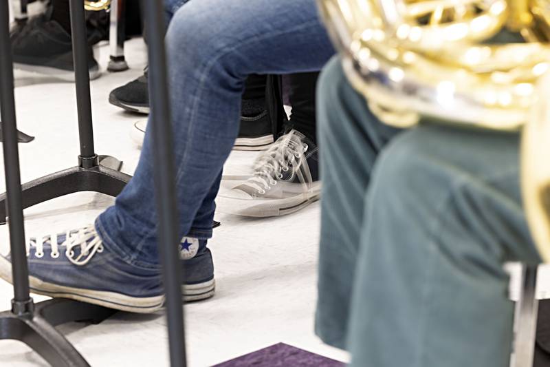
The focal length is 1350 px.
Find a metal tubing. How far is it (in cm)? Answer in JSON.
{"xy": [526, 319], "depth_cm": 147.2}
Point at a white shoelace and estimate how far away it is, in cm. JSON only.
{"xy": [71, 245], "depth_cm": 185.8}
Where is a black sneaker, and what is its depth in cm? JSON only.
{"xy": [244, 141], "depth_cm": 272.7}
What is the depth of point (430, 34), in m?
1.21
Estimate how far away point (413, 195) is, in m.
1.18
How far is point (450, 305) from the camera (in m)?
1.17
